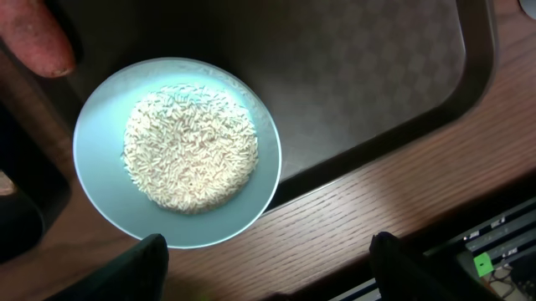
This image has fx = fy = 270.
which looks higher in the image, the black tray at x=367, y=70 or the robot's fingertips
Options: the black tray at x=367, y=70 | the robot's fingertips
the black tray at x=367, y=70
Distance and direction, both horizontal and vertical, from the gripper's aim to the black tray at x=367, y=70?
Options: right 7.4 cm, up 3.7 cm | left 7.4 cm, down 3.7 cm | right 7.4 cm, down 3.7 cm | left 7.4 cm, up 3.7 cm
right 7.4 cm, up 3.7 cm
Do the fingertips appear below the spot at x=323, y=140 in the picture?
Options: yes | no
yes
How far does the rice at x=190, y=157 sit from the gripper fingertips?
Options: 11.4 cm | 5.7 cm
11.4 cm
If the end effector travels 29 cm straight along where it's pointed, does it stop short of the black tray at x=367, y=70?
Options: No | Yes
No
